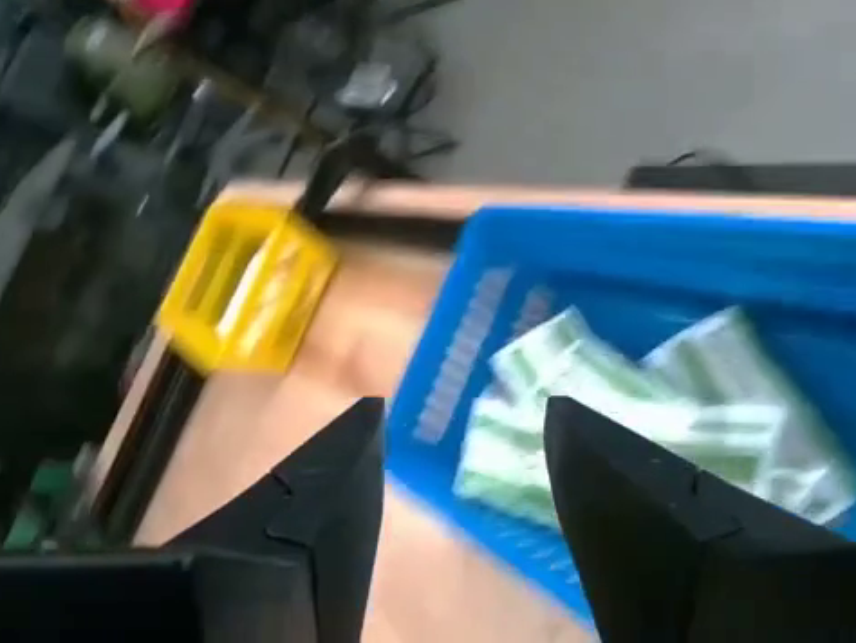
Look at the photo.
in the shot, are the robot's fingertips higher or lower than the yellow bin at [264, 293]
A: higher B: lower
B
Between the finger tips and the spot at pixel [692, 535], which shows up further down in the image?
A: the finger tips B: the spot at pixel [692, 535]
B
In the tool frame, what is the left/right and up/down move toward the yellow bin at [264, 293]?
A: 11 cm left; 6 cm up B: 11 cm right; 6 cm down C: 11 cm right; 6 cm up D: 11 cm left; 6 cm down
D
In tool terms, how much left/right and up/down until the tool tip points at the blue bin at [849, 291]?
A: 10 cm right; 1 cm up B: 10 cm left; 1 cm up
A
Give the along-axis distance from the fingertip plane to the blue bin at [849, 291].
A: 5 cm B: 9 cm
A
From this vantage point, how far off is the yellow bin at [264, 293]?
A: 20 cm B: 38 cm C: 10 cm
B
